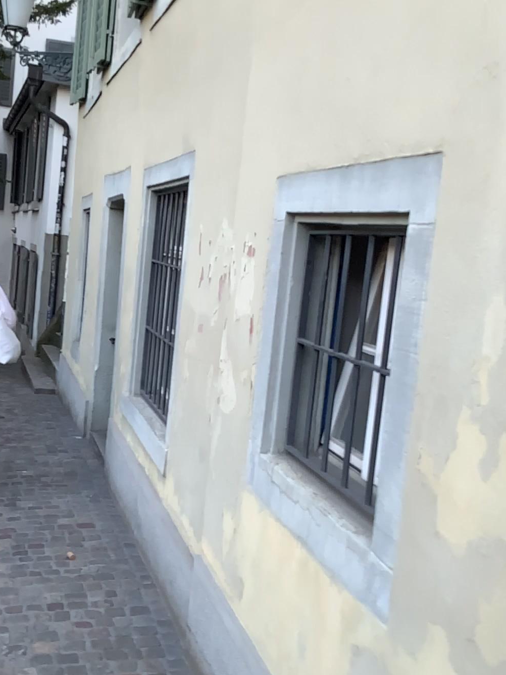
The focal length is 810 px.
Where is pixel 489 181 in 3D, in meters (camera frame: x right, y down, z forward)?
(0.44, -0.29, 1.51)

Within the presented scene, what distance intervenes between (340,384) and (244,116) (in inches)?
50.5

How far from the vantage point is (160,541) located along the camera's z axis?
3.91 metres

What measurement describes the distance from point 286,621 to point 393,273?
1.05m

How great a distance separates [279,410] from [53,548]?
225cm

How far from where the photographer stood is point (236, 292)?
10.3 feet

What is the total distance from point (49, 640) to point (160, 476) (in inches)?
44.8

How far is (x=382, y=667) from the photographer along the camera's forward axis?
70.4 inches

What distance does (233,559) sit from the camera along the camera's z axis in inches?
113

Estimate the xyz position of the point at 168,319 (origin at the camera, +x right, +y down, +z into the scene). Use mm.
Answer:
(-476, -103, 4516)

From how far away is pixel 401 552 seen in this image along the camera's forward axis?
5.71 ft

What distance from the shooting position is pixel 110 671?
3069 millimetres

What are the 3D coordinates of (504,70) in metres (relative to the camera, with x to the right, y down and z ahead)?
(0.45, -0.48, 1.47)

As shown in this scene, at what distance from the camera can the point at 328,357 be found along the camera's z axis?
2.45m

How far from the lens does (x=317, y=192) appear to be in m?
2.37

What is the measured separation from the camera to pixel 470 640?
4.83ft

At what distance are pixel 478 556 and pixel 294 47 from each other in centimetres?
175

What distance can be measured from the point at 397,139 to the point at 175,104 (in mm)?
2760
